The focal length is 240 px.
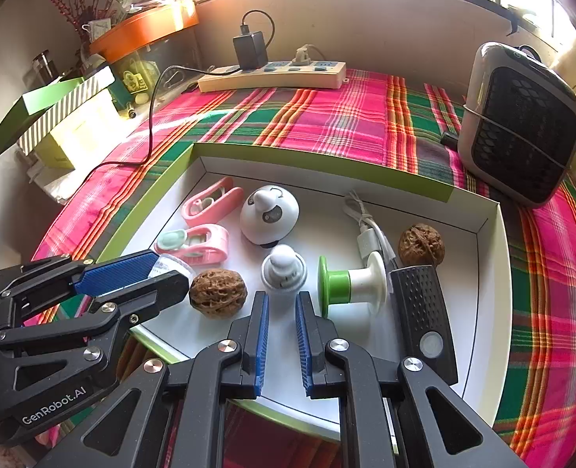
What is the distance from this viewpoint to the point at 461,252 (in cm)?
13.4

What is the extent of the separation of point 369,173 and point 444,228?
68 millimetres

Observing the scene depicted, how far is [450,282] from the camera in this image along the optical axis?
0.124m

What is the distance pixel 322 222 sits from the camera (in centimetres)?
16.2

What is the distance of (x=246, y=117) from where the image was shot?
0.270 m

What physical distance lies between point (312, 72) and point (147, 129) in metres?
0.265

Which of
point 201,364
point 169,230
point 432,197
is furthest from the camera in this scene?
point 169,230

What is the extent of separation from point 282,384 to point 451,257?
5.09 inches

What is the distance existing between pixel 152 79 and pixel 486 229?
1.989 feet

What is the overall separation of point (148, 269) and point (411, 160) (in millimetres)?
225

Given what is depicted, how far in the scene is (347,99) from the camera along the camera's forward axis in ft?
0.905

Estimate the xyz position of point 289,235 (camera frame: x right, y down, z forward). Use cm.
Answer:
(0.1, 0.1, 15.9)

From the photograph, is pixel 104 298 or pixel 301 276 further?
pixel 301 276

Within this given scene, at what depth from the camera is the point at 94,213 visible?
21.2 cm

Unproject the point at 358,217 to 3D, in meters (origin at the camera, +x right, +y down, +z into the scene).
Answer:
(0.045, -0.010, 0.150)

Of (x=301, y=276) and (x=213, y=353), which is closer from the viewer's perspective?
(x=213, y=353)

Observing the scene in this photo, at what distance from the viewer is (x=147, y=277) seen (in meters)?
0.131

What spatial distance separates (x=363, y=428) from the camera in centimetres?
4.3

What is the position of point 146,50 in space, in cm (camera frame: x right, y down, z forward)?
(-28.6, -38.3, 32.6)

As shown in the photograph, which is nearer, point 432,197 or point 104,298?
point 104,298

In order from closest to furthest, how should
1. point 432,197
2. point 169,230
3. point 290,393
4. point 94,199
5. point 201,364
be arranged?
point 201,364 < point 290,393 < point 432,197 < point 169,230 < point 94,199

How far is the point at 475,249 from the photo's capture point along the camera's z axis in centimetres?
13.2

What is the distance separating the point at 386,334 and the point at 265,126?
0.232 metres
